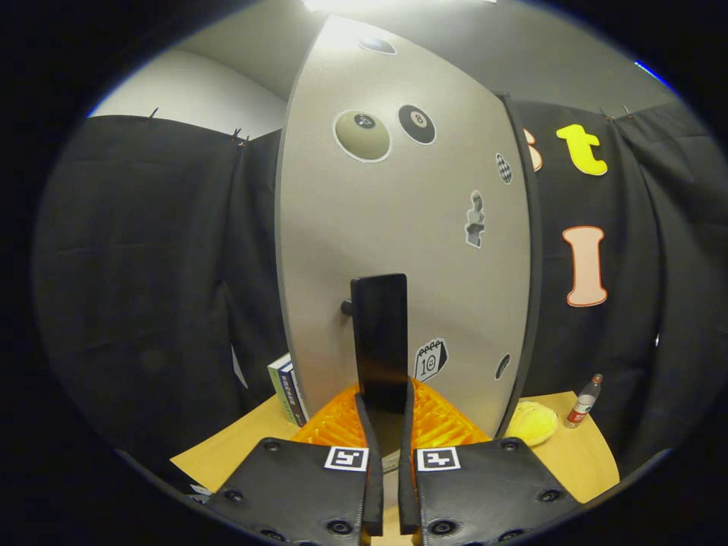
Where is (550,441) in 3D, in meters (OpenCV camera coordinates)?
(0.457, 0.496, 0.344)

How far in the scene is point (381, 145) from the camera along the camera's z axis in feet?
0.476

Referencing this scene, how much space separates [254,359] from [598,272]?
1351mm

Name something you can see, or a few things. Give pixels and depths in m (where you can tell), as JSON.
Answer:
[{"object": "dark upright door handle", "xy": [380, 341], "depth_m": 0.121}, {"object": "small bottle", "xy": [585, 402], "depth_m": 0.336}, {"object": "box", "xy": [287, 387]}, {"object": "shoe cabinet door", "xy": [404, 227]}]

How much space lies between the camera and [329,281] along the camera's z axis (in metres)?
0.132

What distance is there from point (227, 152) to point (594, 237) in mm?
1552

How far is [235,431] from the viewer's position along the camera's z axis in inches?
22.25

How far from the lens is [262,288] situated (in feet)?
2.951

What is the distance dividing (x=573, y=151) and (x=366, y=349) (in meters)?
0.961

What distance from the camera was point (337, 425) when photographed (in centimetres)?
9.5

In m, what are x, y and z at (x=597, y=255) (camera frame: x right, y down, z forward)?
(0.749, -0.077, 0.538)

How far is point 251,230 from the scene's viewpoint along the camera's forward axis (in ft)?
3.014

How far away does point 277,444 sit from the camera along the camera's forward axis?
0.217 feet

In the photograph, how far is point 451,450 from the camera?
62 mm

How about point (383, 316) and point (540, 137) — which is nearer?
point (383, 316)

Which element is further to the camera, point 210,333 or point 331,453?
point 210,333

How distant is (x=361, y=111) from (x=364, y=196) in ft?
0.244

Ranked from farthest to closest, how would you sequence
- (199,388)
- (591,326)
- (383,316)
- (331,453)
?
(199,388) > (591,326) > (383,316) > (331,453)
